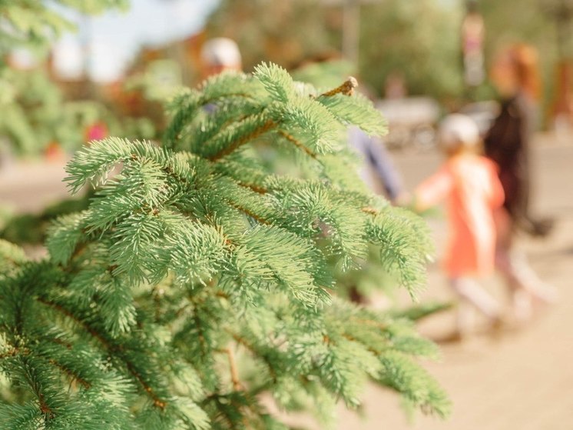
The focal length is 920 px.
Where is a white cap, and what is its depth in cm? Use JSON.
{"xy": [221, 52], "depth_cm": 417.4}
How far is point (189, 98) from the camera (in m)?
2.805
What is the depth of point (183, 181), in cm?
258.3
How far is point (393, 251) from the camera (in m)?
2.559
